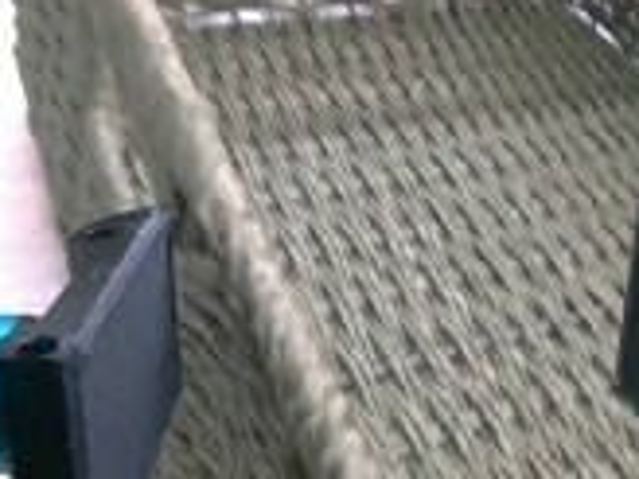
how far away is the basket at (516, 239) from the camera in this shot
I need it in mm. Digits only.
288
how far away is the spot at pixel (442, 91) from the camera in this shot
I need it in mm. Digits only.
347
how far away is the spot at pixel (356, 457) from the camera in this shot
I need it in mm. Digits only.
84
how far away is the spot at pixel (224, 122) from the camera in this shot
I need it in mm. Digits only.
317
